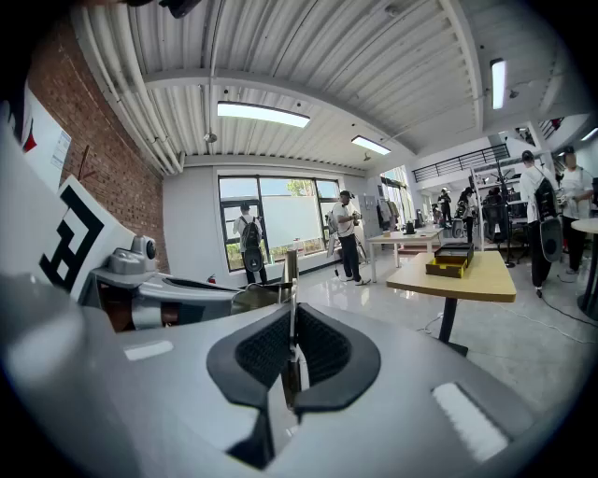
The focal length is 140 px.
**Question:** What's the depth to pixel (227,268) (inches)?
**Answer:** 270.1 in

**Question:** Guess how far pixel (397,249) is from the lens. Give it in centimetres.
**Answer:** 653.5 cm

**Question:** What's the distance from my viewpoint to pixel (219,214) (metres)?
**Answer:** 6.770 m

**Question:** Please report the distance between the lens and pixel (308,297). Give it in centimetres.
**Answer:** 559.3 cm

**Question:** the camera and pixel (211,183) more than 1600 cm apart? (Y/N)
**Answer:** N

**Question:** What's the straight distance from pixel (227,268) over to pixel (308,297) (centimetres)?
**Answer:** 442.0 cm

